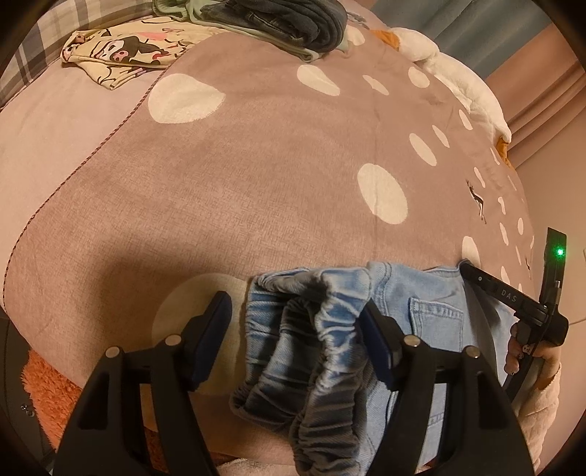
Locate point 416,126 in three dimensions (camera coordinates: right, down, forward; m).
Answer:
(0.237, -0.217, 0.348)

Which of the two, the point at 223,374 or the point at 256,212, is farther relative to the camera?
the point at 256,212

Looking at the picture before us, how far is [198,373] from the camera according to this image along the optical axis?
64 mm

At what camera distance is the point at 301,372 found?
99 millimetres

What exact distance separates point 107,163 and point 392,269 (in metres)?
0.205

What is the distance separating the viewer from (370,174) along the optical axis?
0.205 m

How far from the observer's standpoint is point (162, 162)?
0.397 feet

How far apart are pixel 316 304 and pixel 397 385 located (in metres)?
0.052

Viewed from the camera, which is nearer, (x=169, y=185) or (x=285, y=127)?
(x=169, y=185)

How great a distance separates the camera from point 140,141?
0.118 metres

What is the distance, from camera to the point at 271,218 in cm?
14.0

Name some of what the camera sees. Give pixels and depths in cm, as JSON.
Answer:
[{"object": "back pocket", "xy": [434, 322], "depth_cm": 13.3}, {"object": "brown polka-dot blanket", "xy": [256, 183], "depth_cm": 14.5}]

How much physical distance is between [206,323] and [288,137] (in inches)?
6.09

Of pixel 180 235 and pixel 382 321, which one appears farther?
pixel 180 235

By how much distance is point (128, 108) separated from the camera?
0.394 ft

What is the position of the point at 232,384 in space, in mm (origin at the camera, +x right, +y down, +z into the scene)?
(-32, 76, 96)

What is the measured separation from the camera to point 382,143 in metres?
0.245

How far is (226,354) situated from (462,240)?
0.319m
